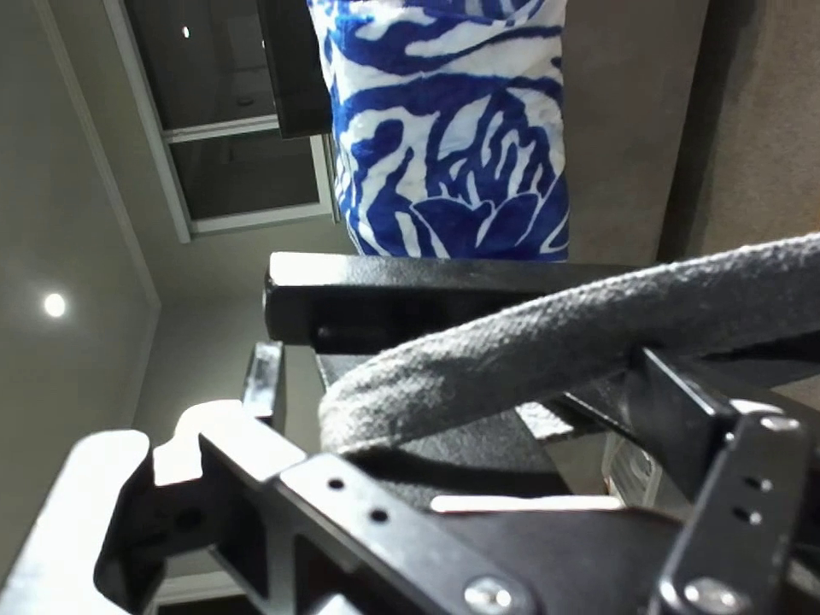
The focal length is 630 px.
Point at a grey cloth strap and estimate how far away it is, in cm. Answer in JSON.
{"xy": [752, 295], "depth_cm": 15.4}
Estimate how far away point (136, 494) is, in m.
0.098
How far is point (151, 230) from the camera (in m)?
4.512
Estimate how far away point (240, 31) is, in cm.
395.3
